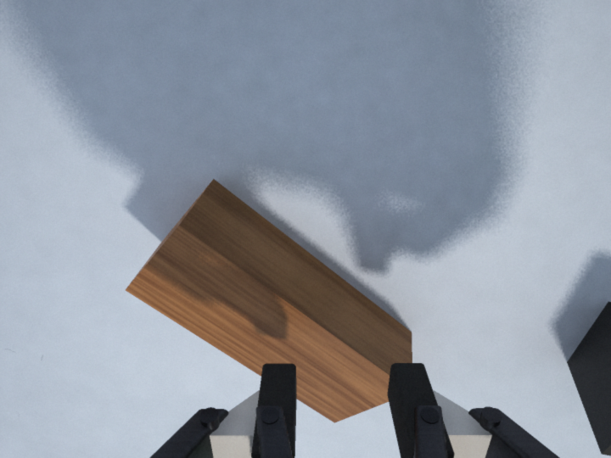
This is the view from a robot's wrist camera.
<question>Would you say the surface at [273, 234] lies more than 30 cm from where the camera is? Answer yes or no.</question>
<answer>no</answer>
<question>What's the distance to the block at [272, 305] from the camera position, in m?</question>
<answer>roughly 0.120 m</answer>
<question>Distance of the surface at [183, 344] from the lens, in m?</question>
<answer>roughly 0.188 m</answer>
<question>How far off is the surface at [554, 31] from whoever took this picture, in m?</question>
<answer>roughly 0.087 m</answer>
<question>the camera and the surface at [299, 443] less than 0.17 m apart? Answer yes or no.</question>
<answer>no</answer>
